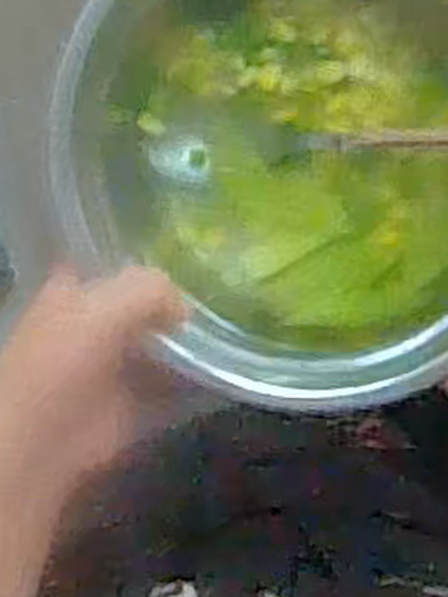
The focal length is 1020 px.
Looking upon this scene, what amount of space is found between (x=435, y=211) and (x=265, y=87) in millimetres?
94

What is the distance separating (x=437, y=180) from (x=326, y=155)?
0.168 feet

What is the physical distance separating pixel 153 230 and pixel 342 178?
88 mm

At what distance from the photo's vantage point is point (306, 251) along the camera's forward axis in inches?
18.32

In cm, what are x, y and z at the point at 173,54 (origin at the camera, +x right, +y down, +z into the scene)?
(-2.3, -11.1, 46.0)

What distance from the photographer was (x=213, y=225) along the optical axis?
465mm

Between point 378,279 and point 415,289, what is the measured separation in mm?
17

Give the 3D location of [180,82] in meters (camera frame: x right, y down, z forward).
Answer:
(-0.019, -0.096, 0.455)

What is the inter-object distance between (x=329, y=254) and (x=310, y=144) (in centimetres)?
5.1

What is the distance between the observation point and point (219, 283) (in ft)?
1.532

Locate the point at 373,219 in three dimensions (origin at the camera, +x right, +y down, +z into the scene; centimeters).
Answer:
(6.8, -3.6, 45.9)

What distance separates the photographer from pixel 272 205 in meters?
0.464

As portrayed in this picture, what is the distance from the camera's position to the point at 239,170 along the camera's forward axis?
461 mm

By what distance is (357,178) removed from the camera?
458 mm

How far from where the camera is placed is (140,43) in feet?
1.494

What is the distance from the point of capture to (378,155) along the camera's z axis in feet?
1.489

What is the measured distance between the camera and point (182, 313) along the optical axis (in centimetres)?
41.9

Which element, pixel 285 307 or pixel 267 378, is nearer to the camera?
pixel 267 378

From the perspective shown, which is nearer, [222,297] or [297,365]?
[297,365]

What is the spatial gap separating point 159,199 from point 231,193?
0.033 m
